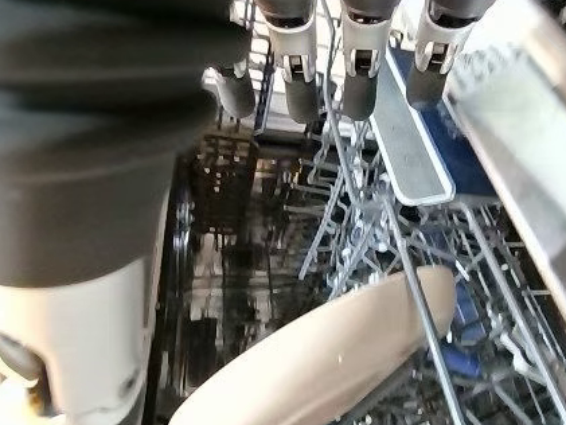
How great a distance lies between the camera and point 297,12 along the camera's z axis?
0.425 ft

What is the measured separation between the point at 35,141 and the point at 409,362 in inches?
7.41

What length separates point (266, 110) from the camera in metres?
0.513

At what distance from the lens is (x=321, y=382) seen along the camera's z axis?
0.176m

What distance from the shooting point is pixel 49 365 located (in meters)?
0.069

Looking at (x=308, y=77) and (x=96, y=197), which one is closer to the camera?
(x=96, y=197)

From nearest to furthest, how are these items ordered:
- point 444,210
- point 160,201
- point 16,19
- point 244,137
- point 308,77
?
point 16,19 → point 160,201 → point 308,77 → point 444,210 → point 244,137

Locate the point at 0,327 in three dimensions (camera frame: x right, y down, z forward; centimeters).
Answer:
(-4.2, 1.7, 6.4)

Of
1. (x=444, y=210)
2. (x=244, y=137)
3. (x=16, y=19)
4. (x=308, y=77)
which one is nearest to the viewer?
(x=16, y=19)

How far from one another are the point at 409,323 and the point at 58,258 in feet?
0.512

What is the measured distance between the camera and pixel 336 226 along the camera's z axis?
40.9 cm

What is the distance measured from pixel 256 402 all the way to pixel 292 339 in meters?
0.032

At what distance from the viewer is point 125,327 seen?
0.234 ft

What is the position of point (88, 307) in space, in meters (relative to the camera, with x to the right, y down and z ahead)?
(-0.029, 0.014, 0.065)

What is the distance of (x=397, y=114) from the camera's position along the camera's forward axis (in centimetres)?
30.3

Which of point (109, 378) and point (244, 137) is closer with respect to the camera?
point (109, 378)

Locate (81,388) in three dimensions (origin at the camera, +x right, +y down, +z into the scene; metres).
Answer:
(-0.035, 0.030, 0.074)

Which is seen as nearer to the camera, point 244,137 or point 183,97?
point 183,97

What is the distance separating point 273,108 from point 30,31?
1.596 feet

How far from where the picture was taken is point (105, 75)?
4.8 centimetres

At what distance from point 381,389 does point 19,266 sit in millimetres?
200

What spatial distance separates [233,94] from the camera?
0.167 meters
